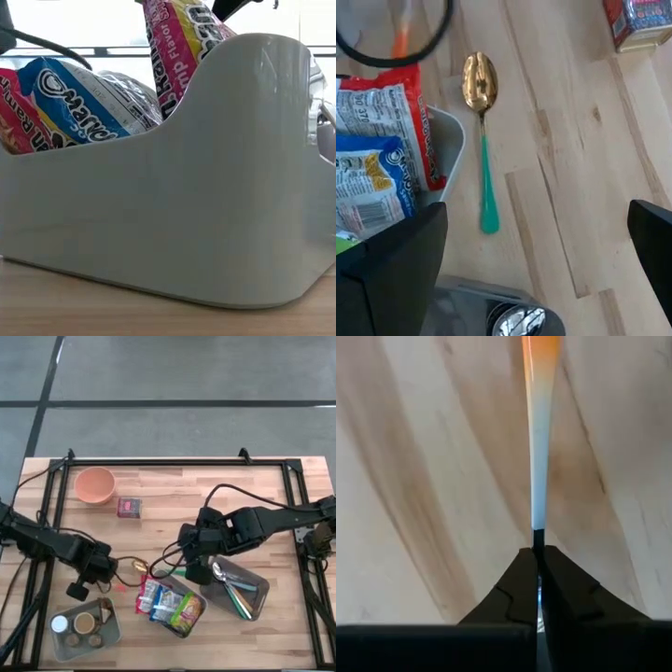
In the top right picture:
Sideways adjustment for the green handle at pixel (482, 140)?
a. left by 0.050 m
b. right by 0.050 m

a

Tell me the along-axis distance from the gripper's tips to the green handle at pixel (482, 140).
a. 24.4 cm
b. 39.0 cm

a

